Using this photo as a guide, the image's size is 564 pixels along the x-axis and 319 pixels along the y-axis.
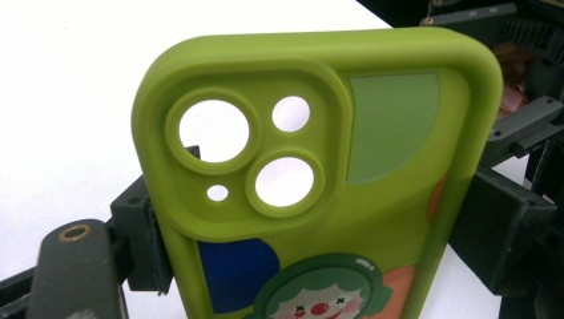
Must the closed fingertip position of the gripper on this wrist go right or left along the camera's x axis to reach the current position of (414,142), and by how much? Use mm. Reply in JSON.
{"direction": "right", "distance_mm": 20}

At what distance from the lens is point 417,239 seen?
0.255ft

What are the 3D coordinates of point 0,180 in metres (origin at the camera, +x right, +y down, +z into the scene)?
(-0.179, 0.013, 0.183)

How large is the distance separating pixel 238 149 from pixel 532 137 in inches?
7.61

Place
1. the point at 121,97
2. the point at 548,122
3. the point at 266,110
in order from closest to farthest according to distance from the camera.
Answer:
the point at 266,110 < the point at 548,122 < the point at 121,97

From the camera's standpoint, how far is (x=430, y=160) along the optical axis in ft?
0.219

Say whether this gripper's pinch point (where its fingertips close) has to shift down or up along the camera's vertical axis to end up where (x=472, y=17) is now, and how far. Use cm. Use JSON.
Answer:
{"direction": "up", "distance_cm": 8.4}

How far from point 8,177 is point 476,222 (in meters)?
0.251

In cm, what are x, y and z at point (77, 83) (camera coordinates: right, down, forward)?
(-16.7, -6.3, 23.4)

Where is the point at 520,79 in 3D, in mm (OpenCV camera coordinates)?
(155, -53, 186)

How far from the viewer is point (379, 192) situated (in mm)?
68

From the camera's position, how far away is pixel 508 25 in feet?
0.534

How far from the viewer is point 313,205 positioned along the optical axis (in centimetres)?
6.6

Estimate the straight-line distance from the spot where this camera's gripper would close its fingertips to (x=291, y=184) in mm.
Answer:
139

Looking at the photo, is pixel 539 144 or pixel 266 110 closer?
pixel 266 110

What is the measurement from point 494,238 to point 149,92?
0.078 meters

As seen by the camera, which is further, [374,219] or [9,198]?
[9,198]

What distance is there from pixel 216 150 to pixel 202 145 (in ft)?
0.039

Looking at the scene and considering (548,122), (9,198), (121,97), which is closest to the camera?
(548,122)

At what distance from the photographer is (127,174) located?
8.23 inches

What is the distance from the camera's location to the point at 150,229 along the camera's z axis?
2.68 inches

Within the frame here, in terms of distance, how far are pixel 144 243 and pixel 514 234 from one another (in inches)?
3.23

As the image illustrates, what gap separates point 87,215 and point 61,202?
0.019 metres

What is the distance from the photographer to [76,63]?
9.54 inches

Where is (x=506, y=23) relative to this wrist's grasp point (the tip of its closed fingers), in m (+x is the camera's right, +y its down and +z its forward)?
(0.117, -0.080, 0.051)

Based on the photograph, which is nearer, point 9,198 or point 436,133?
point 436,133

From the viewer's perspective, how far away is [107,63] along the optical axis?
0.252 m
